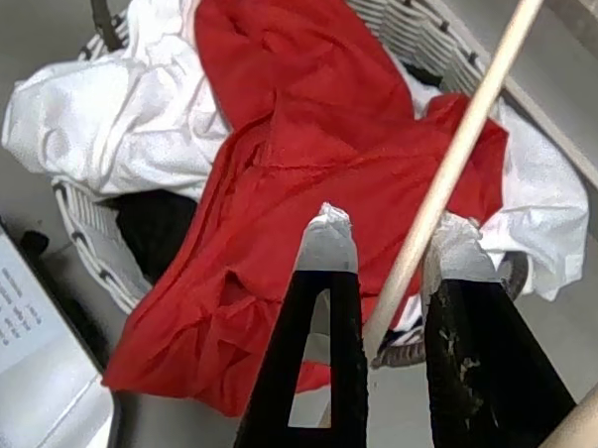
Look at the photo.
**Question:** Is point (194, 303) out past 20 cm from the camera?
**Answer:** Yes.

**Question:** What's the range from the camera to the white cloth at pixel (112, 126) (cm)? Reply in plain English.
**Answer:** From where the picture was taken, the white cloth at pixel (112, 126) is about 49.5 cm away.

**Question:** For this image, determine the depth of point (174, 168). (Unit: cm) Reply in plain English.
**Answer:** The z-distance from the camera to point (174, 168) is 49.8 cm.

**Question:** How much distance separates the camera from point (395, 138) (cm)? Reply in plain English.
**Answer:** From the lens, point (395, 138) is about 43.9 cm away.

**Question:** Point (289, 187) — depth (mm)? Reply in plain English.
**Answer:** The distance from the camera to point (289, 187) is 432 mm.

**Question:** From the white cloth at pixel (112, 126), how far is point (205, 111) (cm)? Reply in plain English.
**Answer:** Between the white cloth at pixel (112, 126) and point (205, 111), the distance is 7.2 cm.

